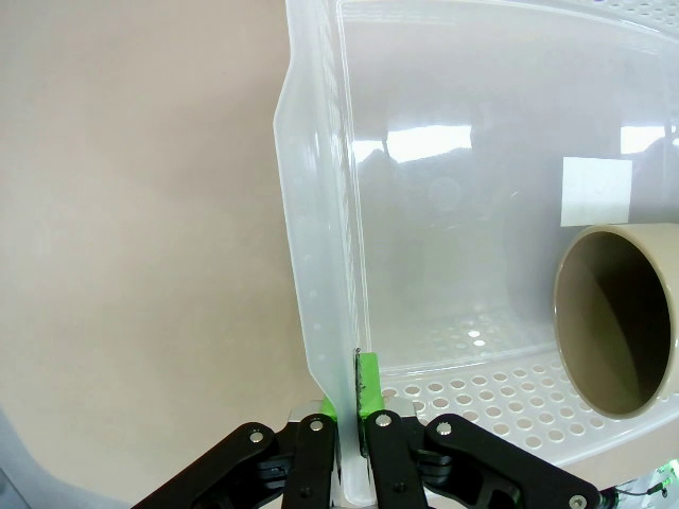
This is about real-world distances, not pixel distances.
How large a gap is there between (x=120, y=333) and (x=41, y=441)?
0.861ft

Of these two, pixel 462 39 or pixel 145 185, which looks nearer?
pixel 462 39

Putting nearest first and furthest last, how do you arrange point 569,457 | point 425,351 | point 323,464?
point 323,464 → point 569,457 → point 425,351

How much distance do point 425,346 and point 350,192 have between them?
89 mm

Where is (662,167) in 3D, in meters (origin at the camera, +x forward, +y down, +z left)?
(0.165, -0.055, -0.191)

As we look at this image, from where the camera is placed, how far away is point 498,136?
16.3cm

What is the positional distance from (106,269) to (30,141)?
0.359 feet

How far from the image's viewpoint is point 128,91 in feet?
0.589

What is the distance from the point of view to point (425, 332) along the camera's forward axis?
192 millimetres

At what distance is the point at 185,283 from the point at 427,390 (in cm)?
15.0

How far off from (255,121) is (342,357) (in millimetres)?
131

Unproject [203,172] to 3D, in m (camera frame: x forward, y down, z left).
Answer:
(0.193, -0.047, 0.073)

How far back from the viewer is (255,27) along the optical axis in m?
0.164

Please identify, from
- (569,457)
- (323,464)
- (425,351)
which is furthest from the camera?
(425,351)

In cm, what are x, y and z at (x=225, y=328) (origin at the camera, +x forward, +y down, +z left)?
(22.5, 4.2, 6.9)

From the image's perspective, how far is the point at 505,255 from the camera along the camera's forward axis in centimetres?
18.0

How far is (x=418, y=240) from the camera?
17.8cm

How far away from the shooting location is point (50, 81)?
6.97 inches

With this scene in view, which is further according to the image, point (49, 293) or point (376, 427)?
point (49, 293)

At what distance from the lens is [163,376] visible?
9.68 inches

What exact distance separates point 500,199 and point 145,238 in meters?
0.196

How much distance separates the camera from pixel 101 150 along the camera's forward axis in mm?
193

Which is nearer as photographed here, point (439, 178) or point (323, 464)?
point (323, 464)
